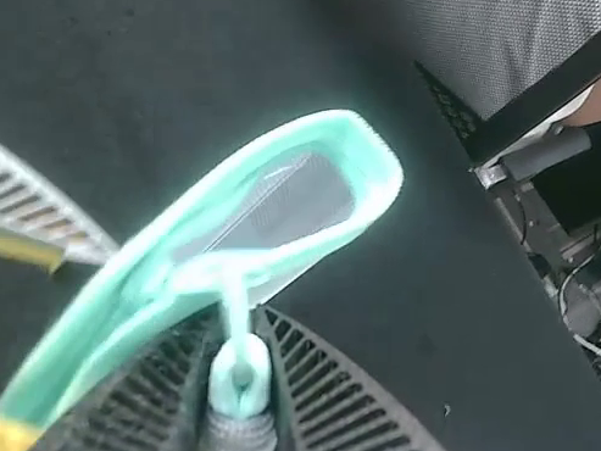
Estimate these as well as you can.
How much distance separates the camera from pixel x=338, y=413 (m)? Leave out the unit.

0.094

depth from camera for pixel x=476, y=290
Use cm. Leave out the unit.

45.8

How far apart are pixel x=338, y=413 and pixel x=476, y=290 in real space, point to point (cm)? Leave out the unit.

39.0

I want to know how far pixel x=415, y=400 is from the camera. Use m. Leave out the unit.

0.391

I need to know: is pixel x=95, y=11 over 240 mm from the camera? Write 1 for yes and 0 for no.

1

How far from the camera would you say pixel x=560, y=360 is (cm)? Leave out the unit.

47.0

